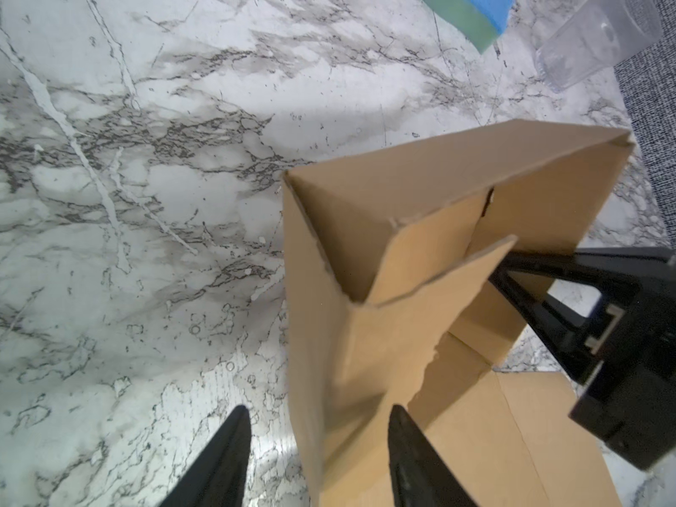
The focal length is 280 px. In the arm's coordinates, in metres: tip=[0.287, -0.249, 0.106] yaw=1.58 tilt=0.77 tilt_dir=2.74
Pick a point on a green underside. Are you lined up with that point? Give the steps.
Green underside: at (483, 39)
Where the gripper would land if it went straight down: (257, 378)
Error right in the image ≈ 0.243 m
Error up in the image ≈ 0.338 m
Image right, in the arm's axes = (cos(yaw), sin(yaw)) = (cos(1.58), sin(1.58)) = (-0.009, 1.000)
Image up, in the arm's axes = (-sin(yaw), cos(yaw)) = (-1.000, -0.009)
Move = error right × image right + error up × image up = 0.243 × (-0.009, 1.000) + 0.338 × (-1.000, -0.009) = (-0.340, 0.240) m
Goal = tip + move = (0.287, -0.249) + (-0.340, 0.240) = (-0.053, -0.009) m
Distance to move = √((-0.340)² + 0.240²) = 0.416 m
Lined up (within 0.02 m)? 0.416 ≥ 0.02, so no
